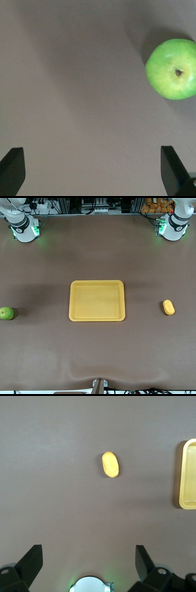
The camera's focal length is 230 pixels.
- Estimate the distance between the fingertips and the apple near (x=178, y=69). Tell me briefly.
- About 6.0 in straight-line.
